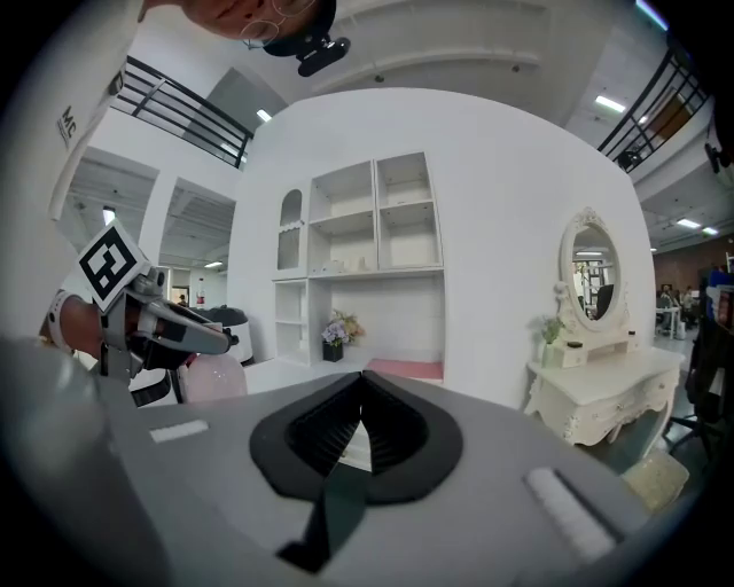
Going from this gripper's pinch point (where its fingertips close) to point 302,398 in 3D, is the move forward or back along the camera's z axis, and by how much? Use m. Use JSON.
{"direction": "back", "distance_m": 0.034}

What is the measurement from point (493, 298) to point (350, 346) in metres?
0.861

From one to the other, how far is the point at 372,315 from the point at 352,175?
0.838 meters

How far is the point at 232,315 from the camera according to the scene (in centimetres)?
105.2

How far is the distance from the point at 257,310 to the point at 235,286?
17.30 inches

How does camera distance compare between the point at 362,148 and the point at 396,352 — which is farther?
the point at 362,148

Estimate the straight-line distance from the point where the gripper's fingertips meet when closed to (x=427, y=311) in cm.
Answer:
87.6

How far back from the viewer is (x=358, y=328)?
1013 millimetres

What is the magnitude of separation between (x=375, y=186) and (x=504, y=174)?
797 millimetres

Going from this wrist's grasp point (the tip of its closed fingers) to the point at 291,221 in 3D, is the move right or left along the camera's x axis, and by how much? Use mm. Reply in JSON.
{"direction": "left", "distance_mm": 441}

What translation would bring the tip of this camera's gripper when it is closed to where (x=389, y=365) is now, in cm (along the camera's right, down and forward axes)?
(12.5, 34.4, 76.9)

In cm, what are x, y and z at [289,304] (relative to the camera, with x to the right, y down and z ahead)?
(-50.9, 9.0, 108.1)

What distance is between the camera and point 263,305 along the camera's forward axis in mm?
1313

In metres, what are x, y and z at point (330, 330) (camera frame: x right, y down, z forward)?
(-0.191, 0.212, 0.890)

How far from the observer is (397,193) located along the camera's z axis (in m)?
0.978

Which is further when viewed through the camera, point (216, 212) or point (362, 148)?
point (216, 212)

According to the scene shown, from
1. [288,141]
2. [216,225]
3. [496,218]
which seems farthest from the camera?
[216,225]

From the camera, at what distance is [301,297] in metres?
1.178

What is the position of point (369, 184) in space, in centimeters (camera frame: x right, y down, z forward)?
(1.7, -66.8, 98.4)

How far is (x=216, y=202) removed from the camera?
1.534 meters

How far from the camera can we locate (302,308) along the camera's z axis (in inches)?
46.15

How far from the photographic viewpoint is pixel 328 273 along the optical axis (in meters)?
0.856

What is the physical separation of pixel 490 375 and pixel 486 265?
597mm

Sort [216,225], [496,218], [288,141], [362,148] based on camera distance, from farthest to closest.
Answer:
[216,225]
[288,141]
[362,148]
[496,218]

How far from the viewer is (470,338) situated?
0.820 metres

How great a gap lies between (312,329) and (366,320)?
31.8 centimetres

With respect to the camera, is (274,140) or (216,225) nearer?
(274,140)
